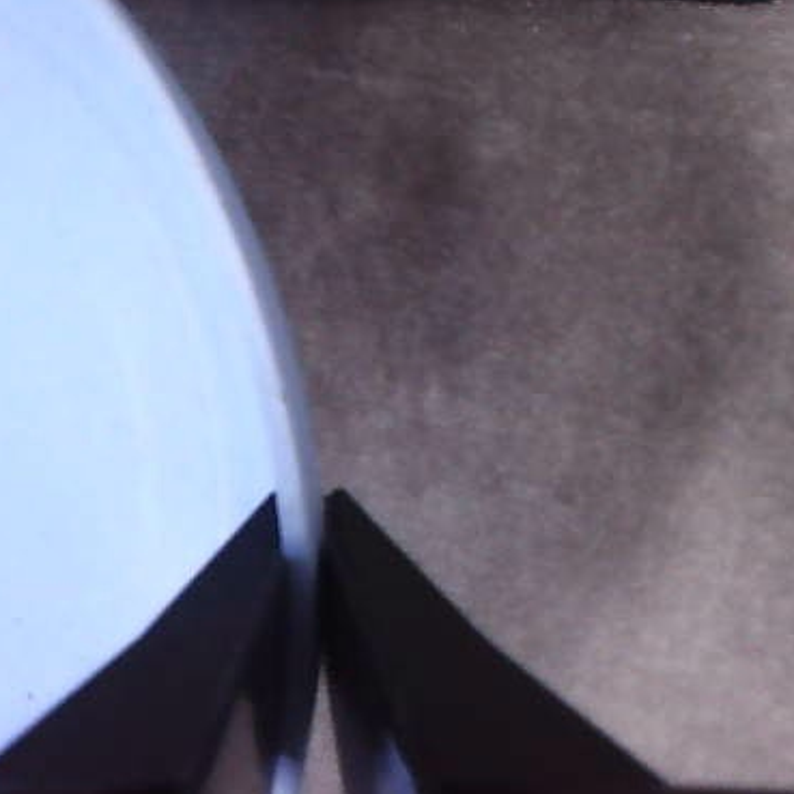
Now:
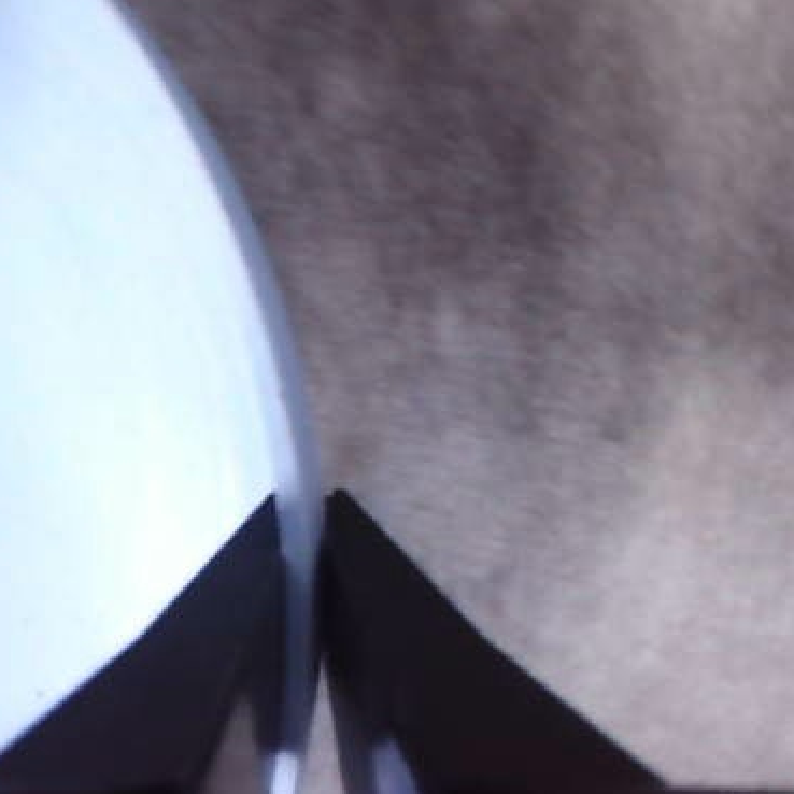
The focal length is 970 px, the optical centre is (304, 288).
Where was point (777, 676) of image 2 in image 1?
[687, 709]
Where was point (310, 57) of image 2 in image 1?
[338, 172]
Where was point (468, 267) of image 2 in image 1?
[454, 352]
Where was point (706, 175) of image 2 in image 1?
[649, 292]
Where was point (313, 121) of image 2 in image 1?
[334, 224]
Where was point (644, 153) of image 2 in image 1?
[602, 272]
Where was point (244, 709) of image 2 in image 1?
on the gripper
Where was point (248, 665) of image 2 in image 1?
on the gripper
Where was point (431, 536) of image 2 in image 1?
hidden
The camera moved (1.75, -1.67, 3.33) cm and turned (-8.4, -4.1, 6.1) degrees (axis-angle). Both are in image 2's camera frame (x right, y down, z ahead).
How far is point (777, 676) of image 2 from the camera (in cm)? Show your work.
Same point in image 1: (687, 709)
Lens distortion: small
Corrected for the turn = (687, 709) rotated by (8.4, 4.1, -6.1) degrees = (784, 515)
Parallax in y = 515 − 676 = -161 px
Pixels from centre = 515 − 288 = 227 px
Depth = (focal length × move down − pixels from centre × move ahead) ÷ parallax = (970 × (-1.67) − 227 × 3.33) ÷ (-161) = (-1619.9 − 755.91) ÷ (-161) = -2375.81 ÷ (-161) = 14.8 cm
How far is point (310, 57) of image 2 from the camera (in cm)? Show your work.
Same point in image 1: (338, 172)
Lens distortion: small
Corrected for the turn = (338, 172) rotated by (8.4, 4.1, -6.1) degrees = (389, 17)
Parallax in x = 389 − 310 = 79 px
Pixels from centre = 389 − 304 = 85 px
Depth = (focal length × move right − pixels from centre × move ahead) ÷ parallax = (970 × 1.75 − 85 × 3.33) ÷ 79 = (1697.5 − 283.05) ÷ 79 = 1414.45 ÷ 79 = 17.9 cm
